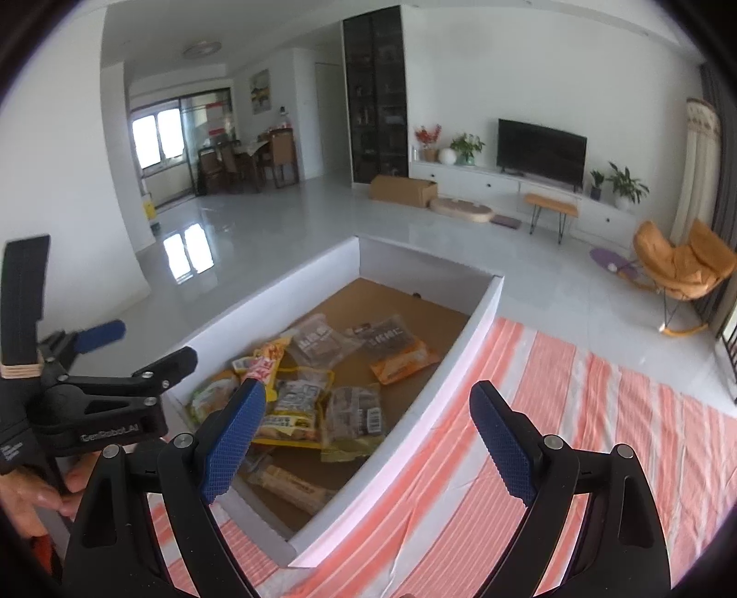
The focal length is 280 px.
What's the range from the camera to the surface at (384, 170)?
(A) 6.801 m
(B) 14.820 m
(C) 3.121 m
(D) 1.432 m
C
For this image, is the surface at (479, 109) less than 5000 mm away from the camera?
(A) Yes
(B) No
A
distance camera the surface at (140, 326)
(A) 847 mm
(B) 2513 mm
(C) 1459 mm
C
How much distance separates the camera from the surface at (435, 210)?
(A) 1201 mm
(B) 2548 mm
B
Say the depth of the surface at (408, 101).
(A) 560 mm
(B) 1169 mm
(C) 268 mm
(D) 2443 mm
D
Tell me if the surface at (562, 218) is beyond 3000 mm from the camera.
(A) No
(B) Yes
A
